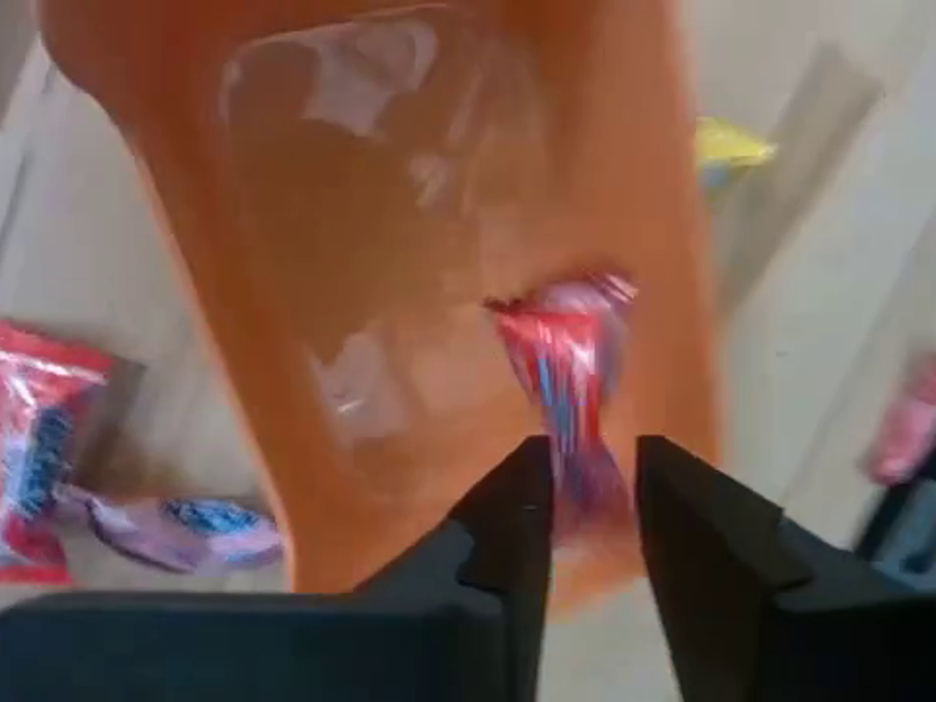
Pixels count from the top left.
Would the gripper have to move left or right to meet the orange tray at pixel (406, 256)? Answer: left
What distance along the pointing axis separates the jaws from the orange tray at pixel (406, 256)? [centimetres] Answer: 7.8 centimeters
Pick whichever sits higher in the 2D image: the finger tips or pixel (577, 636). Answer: the finger tips
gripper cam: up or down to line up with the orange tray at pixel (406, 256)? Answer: up
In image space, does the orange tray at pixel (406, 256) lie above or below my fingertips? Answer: above
